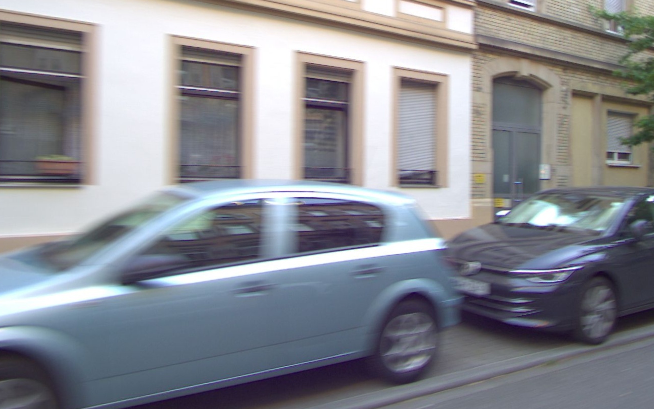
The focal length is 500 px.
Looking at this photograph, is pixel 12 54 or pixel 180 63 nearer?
pixel 12 54

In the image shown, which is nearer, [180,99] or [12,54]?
[12,54]

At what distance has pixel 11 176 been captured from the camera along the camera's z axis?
6.85m

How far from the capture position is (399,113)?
32.5 feet

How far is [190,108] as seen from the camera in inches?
332

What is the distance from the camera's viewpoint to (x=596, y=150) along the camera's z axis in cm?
1308

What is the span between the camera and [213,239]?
4.25 m

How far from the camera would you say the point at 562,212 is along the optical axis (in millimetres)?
5909

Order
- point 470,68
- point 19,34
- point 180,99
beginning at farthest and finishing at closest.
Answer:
point 470,68 > point 180,99 > point 19,34

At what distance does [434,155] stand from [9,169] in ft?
24.7

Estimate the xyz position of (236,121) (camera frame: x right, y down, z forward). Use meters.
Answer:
(-1.50, -1.34, 8.25)

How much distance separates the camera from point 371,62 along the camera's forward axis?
9.31m

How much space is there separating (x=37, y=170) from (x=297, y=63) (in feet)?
14.1

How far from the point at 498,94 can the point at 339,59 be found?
14.5 feet

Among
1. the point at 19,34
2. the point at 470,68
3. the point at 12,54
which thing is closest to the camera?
the point at 19,34

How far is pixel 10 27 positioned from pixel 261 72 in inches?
140

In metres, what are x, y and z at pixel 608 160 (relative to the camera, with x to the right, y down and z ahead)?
(7.93, -1.20, 13.97)

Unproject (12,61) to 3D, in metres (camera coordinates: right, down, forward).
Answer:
(-4.52, -1.97, 7.10)

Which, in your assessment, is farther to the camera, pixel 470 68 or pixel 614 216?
pixel 470 68

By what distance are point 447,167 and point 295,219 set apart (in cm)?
760

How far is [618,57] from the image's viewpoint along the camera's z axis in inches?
465

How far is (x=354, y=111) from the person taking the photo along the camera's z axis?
362 inches

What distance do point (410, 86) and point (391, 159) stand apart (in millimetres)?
1568
